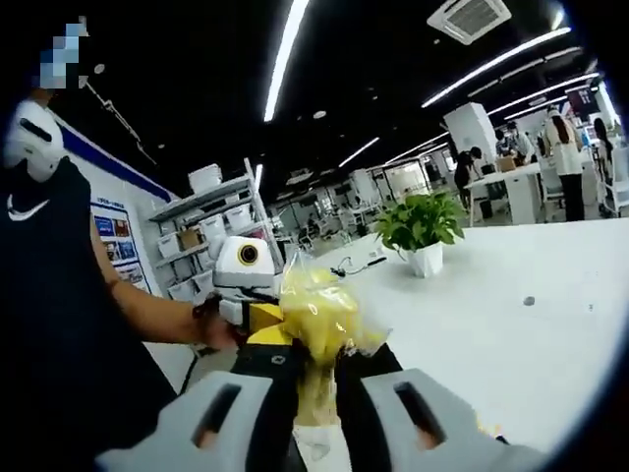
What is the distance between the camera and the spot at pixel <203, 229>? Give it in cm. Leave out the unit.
207
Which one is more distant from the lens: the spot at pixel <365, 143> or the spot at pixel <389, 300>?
spot at pixel <365, 143>
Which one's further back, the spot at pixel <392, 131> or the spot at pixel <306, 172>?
spot at pixel <306, 172>
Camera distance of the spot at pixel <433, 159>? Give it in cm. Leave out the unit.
483
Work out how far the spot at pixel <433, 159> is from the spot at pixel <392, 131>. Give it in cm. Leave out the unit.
143
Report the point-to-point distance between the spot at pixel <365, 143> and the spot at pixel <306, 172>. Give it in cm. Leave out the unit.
183
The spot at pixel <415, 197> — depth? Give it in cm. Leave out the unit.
69
